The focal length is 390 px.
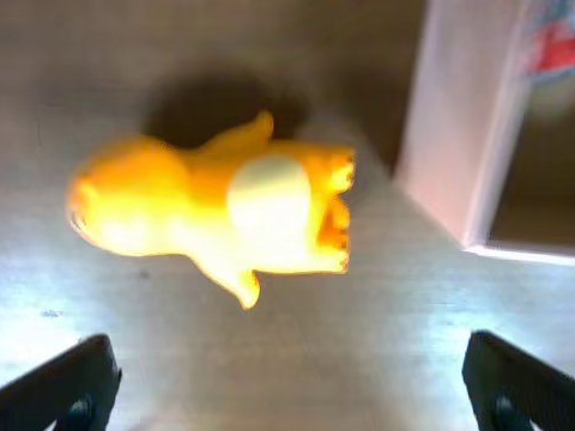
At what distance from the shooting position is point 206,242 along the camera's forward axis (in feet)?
0.62

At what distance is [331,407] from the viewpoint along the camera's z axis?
0.30 metres

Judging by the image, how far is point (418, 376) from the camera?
290 mm

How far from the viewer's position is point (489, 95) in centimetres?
14.0

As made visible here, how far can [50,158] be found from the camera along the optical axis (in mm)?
235

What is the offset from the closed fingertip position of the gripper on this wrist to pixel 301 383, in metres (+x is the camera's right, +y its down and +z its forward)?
(0.009, 0.092, 0.196)

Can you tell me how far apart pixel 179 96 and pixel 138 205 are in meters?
0.08

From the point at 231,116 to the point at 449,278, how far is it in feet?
0.59

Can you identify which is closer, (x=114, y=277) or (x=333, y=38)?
(x=333, y=38)

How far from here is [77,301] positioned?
0.27 m

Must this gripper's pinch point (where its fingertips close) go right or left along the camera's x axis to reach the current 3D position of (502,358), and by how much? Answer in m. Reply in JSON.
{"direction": "right", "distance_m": 0.043}

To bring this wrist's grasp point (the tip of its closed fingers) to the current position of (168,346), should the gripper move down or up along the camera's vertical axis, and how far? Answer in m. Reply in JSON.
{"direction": "down", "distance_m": 0.060}

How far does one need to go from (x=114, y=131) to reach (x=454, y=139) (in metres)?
0.19

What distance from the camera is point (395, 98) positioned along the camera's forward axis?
8.90 inches

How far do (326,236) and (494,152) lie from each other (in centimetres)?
8.2

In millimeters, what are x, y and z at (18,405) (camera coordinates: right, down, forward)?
(-44, 31, 64)

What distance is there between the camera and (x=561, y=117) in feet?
0.75

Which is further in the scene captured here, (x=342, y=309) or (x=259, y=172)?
(x=342, y=309)

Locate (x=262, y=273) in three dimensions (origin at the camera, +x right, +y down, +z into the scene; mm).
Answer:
(-16, 39, 261)

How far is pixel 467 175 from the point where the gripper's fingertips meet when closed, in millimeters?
103

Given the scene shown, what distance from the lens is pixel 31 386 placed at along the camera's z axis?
0.07 m

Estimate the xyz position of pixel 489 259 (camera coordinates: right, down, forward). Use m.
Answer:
(0.137, 0.030, 0.260)

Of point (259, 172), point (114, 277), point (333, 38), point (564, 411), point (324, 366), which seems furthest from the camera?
point (324, 366)

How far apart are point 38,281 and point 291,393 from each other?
0.20 metres

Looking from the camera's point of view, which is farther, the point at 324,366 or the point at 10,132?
the point at 324,366

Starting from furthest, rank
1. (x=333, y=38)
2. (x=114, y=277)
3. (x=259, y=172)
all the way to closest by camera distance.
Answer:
(x=114, y=277) → (x=333, y=38) → (x=259, y=172)
